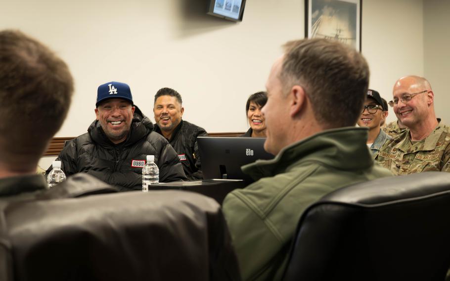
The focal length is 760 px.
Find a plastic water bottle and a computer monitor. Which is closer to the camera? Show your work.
Plastic water bottle: pixel (150, 173), depth ≈ 352.8 cm
Computer monitor: pixel (229, 156), depth ≈ 291.1 cm
Comparison: 291.1 < 352.8
Closer to the camera: computer monitor
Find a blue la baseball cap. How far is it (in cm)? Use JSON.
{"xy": [113, 92], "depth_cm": 368.8}
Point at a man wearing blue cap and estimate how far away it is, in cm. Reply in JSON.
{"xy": [119, 143], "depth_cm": 369.7}
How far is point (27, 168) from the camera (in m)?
1.919
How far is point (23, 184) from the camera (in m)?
1.890
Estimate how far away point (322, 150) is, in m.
2.167
